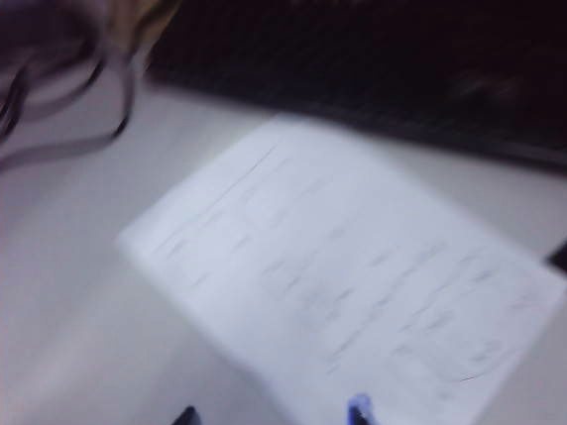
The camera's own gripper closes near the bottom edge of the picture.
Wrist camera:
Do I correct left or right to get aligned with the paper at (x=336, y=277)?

The paper at (x=336, y=277) is positioned to the gripper's right.

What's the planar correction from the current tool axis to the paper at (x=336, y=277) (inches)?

In the gripper's own frame, pointing the fingers straight at the paper at (x=336, y=277) calls for a shift of 0.8 inches right and 4.9 inches down.

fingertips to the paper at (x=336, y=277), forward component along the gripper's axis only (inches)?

The approach-axis offset between the TCP and the paper at (x=336, y=277) is 8.4 inches.

